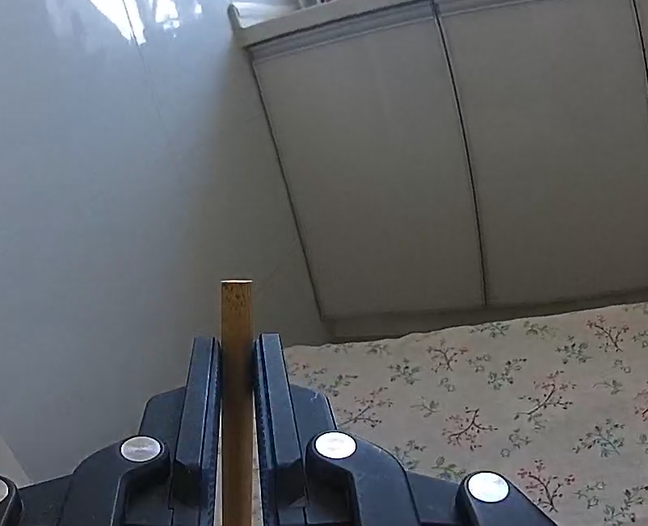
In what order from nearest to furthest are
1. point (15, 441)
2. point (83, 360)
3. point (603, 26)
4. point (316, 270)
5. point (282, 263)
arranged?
point (15, 441) < point (83, 360) < point (603, 26) < point (282, 263) < point (316, 270)

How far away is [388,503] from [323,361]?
561mm

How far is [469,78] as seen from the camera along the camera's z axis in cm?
86.4

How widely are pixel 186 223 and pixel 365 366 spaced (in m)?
0.355

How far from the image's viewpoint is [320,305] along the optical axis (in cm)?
119.6

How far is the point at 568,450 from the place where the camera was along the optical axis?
0.396 m

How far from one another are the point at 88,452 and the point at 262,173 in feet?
2.117

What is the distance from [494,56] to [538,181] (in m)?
0.256

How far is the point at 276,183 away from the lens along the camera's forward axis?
3.427 ft

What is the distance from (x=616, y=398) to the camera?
1.395ft

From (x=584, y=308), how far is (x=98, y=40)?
105.7cm

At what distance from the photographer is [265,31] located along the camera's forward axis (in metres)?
0.920

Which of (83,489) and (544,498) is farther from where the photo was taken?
(544,498)

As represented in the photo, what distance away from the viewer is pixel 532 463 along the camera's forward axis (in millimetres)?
398

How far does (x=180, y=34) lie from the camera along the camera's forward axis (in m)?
0.751

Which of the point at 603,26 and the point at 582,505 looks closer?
the point at 582,505

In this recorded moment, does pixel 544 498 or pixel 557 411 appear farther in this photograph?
pixel 557 411

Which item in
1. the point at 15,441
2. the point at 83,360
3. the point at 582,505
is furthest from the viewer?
the point at 83,360

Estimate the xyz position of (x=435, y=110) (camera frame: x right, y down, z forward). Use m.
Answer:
(0.223, -0.288, 0.910)

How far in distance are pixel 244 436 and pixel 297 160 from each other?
0.963 metres

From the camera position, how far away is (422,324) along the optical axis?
1.132m

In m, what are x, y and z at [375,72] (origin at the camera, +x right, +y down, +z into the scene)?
(0.108, -0.366, 0.911)

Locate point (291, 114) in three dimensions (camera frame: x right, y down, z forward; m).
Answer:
(-0.064, -0.310, 1.002)
